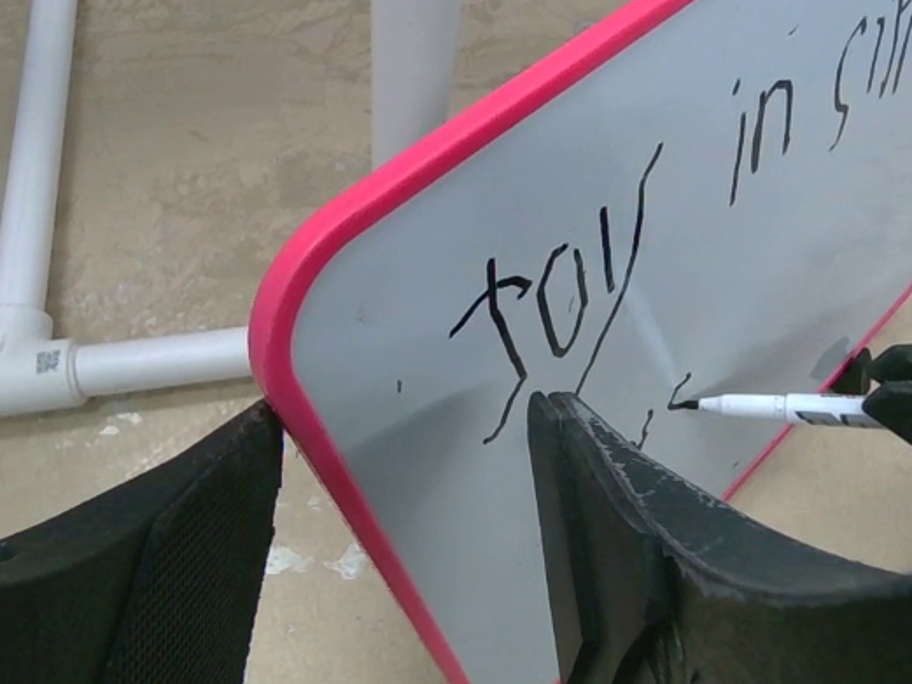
<question>Up or down in the image: which way must the white marker at (x=821, y=410) move to reach the whiteboard at (x=652, y=231)?</question>
<answer>up</answer>
<question>Which sideways direction is toward the whiteboard at (x=652, y=231) for the gripper, left or right?</question>
<answer>right</answer>
<question>in this photo, which way does the whiteboard at (x=652, y=231) have to slide to end up at the white marker at (x=821, y=410): right or left?</question>
<answer>right</answer>
<question>So if the arm pushes the gripper 1 inch forward, do the fingertips end up past the white marker at (x=821, y=410) or not? Write 1 for yes and 0 for no.</question>
<answer>0</answer>
